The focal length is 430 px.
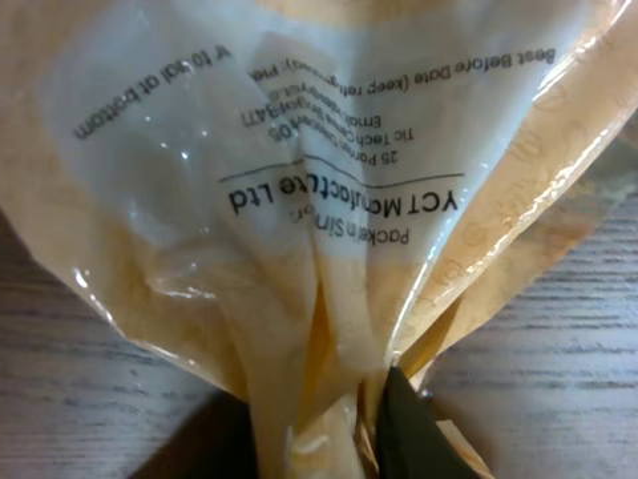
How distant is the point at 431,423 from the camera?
69 millimetres

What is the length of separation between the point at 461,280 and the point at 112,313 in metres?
0.080

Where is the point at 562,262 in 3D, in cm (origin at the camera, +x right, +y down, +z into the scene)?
(5.7, 0.5, 9.8)

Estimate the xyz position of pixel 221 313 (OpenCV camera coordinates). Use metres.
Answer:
(-0.022, 0.016, 0.097)

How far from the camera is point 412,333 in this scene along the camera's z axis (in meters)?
0.092

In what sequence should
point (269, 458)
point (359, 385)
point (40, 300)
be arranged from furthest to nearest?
point (40, 300) > point (359, 385) > point (269, 458)

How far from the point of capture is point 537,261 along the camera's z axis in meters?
0.098

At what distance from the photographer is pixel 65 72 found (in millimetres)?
85

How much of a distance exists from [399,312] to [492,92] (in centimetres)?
4.7

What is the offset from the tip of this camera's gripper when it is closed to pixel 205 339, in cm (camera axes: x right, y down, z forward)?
(-3.0, -1.1, 0.6)

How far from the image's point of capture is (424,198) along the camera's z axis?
0.280ft

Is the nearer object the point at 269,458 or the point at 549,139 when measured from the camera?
the point at 269,458

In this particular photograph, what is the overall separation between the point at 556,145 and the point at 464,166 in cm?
2.1

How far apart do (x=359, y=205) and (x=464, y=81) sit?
31 mm

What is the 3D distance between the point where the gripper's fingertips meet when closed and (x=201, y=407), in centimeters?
4.3

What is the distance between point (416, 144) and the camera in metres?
0.085

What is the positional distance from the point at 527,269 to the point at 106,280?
0.096 metres

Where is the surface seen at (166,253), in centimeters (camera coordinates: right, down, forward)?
(-3.3, 0.3, 9.6)

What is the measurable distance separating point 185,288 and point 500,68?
7.9 cm

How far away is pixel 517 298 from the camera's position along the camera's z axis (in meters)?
0.102

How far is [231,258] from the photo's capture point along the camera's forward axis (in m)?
0.092

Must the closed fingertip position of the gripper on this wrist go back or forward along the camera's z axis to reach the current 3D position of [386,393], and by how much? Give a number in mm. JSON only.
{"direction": "back", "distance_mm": 17}

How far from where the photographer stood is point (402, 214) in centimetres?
8.6

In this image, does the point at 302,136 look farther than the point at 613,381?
No

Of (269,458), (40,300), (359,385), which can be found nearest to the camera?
(269,458)

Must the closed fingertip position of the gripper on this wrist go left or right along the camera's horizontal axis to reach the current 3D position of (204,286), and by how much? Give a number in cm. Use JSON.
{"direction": "left", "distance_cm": 2.9}

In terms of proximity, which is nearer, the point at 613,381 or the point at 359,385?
the point at 359,385
